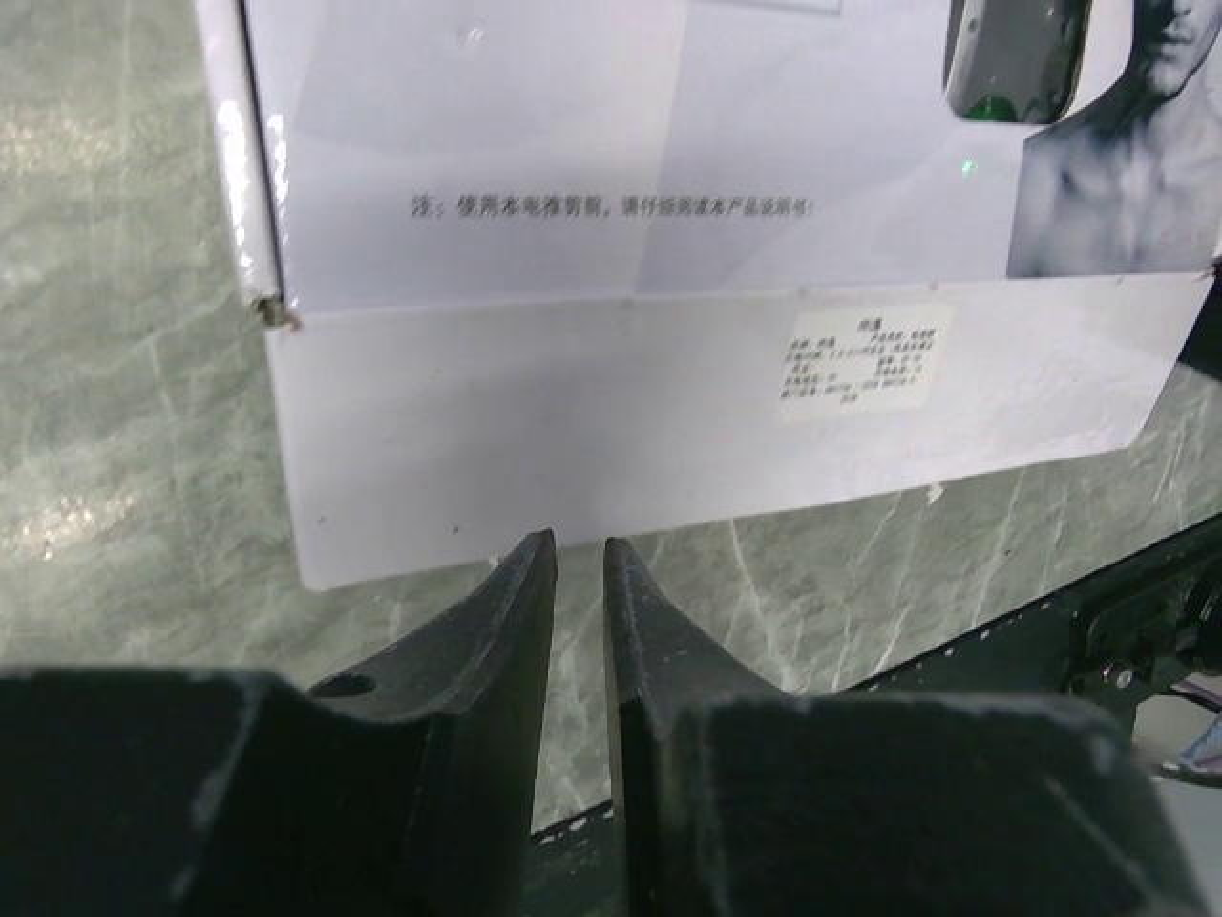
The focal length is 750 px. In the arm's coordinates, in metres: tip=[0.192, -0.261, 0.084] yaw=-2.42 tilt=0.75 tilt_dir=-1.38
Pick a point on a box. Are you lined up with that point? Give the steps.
Box: pixel (604, 266)
Where the gripper would land if lowered straight down: (541, 520)
Error right in the picture ≈ 0.010 m
Error up in the picture ≈ 0.055 m
Picture right, in the arm's axes = (cos(yaw), sin(yaw)) = (cos(-2.42), sin(-2.42)) = (-0.751, -0.661)
Picture up, in the arm's axes = (-sin(yaw), cos(yaw)) = (0.661, -0.751)
Move = error right · picture right + error up · picture up = 0.010 · (-0.751, -0.661) + 0.055 · (0.661, -0.751) = (0.029, -0.048) m
Target = tip + move = (0.192, -0.261) + (0.029, -0.048) = (0.221, -0.309) m
Length of the move = √(0.029² + (-0.048)²) = 0.056 m
Lined up (within 0.02 m)? 0.056 ≥ 0.02, so no
